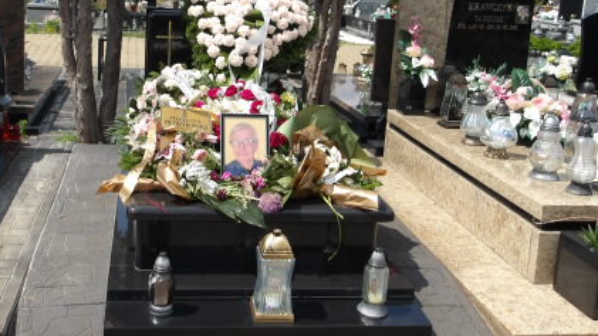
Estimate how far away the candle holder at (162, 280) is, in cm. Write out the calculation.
Opposite edges: (160, 252), (160, 317)
Physical span ~ 25.4 cm
Span in the image = 317 - 252 = 65 px
Focal length ~ 710 px
Depth = focal length * physical span / span in the image = 710 * 25.4 / 65 = 277.4 cm
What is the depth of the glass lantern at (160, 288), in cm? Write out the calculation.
Opposite edges: (160, 252), (160, 317)
Physical span ~ 25.4 cm
Span in the image = 317 - 252 = 65 px
Depth = focal length * physical span / span in the image = 710 * 25.4 / 65 = 277.4 cm
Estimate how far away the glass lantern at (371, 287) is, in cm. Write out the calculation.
Opposite edges: (376, 247), (371, 319)
Physical span ~ 28.9 cm
Span in the image = sqrt((376 - 371)**2 + (319 - 247)**2) = 72 px
Depth = focal length * physical span / span in the image = 710 * 28.9 / 72 = 285.0 cm
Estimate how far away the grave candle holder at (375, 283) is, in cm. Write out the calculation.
Opposite edges: (375, 247), (372, 319)
Physical span ~ 28.8 cm
Span in the image = sqrt((375 - 372)**2 + (319 - 247)**2) = 72 px
Depth = focal length * physical span / span in the image = 710 * 28.8 / 72 = 284.0 cm
